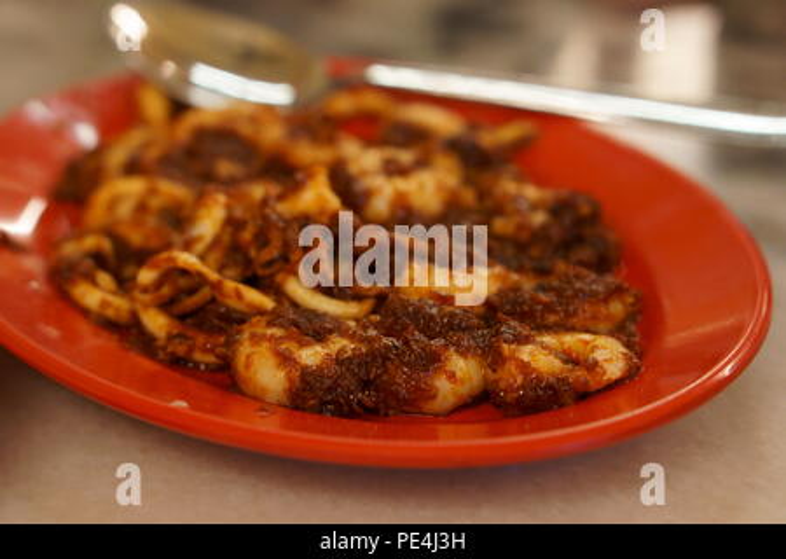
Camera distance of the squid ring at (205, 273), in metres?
0.408 metres.
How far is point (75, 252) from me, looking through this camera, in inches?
17.1 inches.
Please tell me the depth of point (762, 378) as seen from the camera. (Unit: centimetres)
42.3 centimetres.
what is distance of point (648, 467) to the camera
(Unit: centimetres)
38.3 centimetres.
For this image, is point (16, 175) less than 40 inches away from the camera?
Yes.
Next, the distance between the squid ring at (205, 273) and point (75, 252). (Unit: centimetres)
4.8 centimetres.
